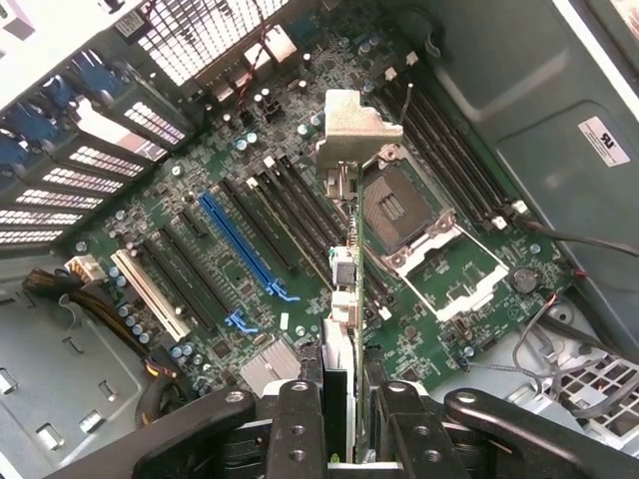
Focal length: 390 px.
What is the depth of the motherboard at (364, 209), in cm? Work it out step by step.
True span ~ 30.5 cm
Edge pixels: (178, 364), (466, 125)
Span in the image = sqrt((466 - 178)**2 + (364 - 125)**2) = 374 px
Depth = focal length * true span / span in the image = 390 * 30.5 / 374 = 31.8 cm
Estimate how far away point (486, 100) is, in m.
0.285
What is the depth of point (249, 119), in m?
0.309
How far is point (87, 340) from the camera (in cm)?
28.1
